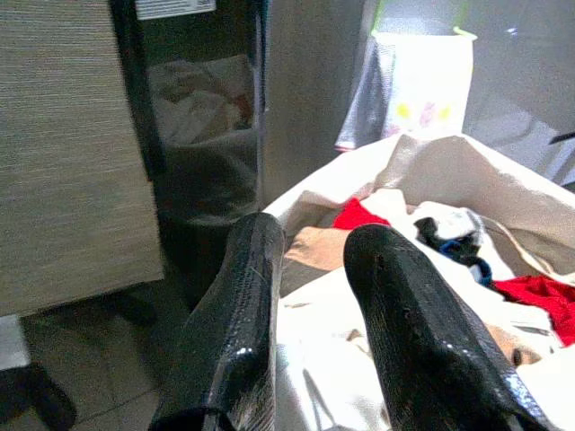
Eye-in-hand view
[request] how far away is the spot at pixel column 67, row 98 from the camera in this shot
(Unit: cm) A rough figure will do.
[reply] ~24 cm
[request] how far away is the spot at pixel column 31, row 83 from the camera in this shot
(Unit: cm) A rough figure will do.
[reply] ~22 cm
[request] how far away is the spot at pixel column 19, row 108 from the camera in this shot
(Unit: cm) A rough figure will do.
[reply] ~23 cm
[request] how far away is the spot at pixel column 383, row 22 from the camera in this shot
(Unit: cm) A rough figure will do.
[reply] ~56 cm
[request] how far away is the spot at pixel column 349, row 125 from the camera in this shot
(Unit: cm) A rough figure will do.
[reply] ~63 cm
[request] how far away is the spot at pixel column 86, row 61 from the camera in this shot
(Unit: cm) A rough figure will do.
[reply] ~23 cm
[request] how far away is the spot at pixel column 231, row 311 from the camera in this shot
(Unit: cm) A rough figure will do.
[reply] ~6 cm
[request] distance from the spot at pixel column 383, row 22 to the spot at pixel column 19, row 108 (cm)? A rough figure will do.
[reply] ~51 cm
